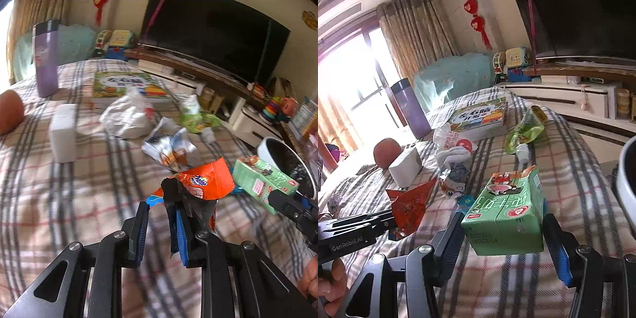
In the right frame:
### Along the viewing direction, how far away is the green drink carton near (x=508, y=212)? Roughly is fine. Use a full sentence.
The camera is separated from the green drink carton near (x=508, y=212) by 10 centimeters.

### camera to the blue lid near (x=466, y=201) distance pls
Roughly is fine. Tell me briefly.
The depth of the blue lid near (x=466, y=201) is 21 centimeters.

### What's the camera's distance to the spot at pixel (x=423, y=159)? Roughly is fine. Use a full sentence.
The spot at pixel (x=423, y=159) has a depth from the camera of 38 centimeters.

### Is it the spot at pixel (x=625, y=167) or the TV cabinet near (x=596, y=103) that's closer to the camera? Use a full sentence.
Depth-wise, of the spot at pixel (x=625, y=167) and the TV cabinet near (x=596, y=103), the nearer is the spot at pixel (x=625, y=167).

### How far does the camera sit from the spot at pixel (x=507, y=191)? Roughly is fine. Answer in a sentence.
The distance between the camera and the spot at pixel (x=507, y=191) comes out to 12 centimeters.

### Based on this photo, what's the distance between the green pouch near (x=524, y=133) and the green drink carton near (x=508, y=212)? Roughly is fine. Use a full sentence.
The straight-line distance between the green pouch near (x=524, y=133) and the green drink carton near (x=508, y=212) is 18 centimeters.

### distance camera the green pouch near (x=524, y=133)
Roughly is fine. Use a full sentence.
The camera sees the green pouch near (x=524, y=133) at a depth of 26 centimeters.

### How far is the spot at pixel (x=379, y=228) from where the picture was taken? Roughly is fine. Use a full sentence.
Seen from the camera, the spot at pixel (x=379, y=228) lies at a depth of 14 centimeters.

